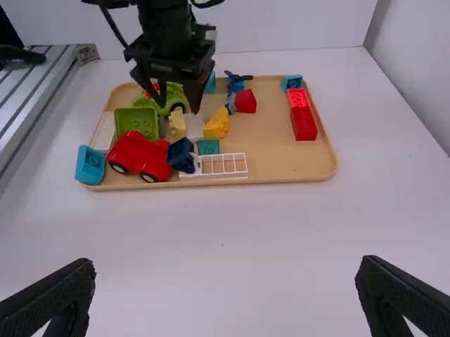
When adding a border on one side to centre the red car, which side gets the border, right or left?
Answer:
left
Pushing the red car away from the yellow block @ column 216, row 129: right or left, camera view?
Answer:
left
